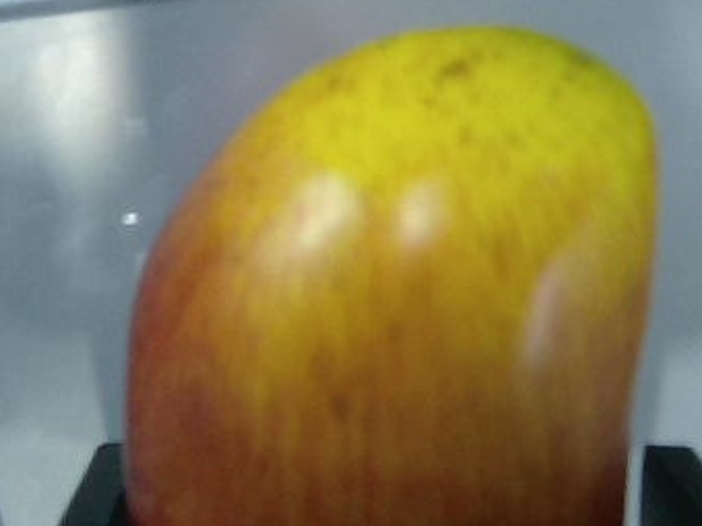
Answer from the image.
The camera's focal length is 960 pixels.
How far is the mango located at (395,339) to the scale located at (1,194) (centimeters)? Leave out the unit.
8.5
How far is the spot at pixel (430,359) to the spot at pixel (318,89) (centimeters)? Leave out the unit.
4.0
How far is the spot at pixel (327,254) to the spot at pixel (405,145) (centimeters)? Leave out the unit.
1.8
